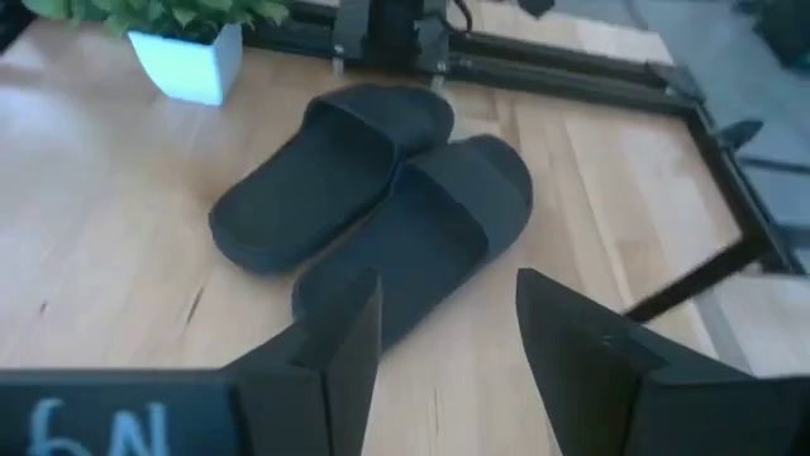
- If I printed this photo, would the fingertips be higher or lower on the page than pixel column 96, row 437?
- higher
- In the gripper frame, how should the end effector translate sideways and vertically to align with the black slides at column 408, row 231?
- left 0.9 cm, down 4.7 cm
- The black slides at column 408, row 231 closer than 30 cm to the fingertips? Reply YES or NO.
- YES
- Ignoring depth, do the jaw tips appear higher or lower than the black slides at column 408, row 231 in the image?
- lower
